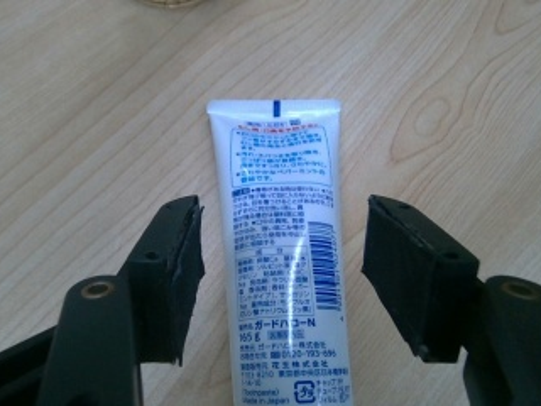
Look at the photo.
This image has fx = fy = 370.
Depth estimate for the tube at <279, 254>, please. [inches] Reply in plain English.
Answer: Approximately 5.1 inches.
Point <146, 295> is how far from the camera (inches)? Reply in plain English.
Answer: 2.7 inches, roughly.
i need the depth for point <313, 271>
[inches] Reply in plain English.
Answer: 5.1 inches, roughly.
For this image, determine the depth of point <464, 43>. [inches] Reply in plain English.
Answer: Depth: 7.8 inches.
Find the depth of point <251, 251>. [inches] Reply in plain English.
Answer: Depth: 5.2 inches.
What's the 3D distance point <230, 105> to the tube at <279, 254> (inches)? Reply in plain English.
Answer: 3.1 inches or so.
